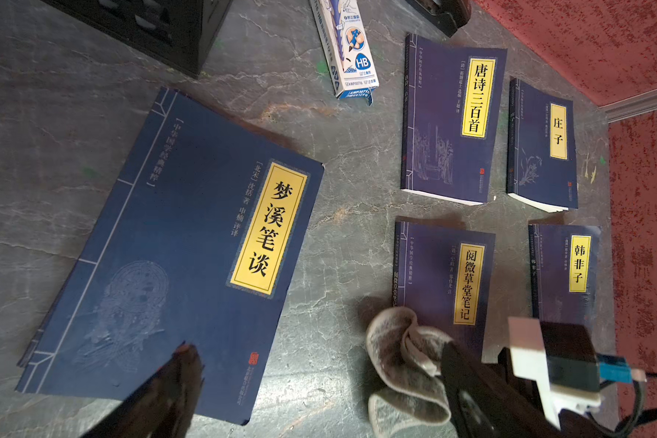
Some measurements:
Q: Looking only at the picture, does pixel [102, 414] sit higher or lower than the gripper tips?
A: Lower
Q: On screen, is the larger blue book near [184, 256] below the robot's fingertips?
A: No
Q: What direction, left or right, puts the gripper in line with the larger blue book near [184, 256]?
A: Left
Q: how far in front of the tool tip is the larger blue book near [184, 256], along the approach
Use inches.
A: About 3.1 inches
